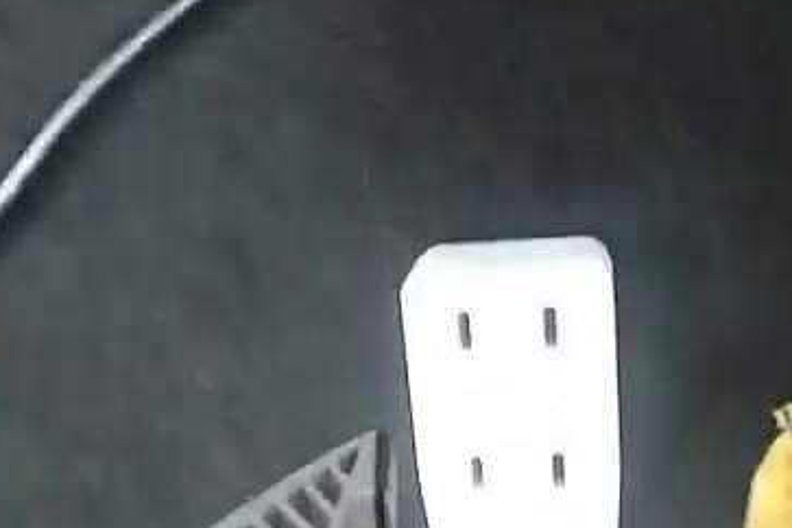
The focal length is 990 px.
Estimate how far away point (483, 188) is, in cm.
16.1
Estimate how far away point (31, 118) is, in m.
0.168
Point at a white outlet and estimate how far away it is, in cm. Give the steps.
Position in the image: (507, 348)
Edge pixels: (414, 427), (619, 415)
Size in pixels = sqrt((619 - 414)**2 + (427 - 415)**2) = 205 px
Actual size ~ 2.9 cm
Distance = focal length * actual size / size in pixels = 990 * 2.9 / 205 = 14.0 cm
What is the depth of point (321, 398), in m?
0.172
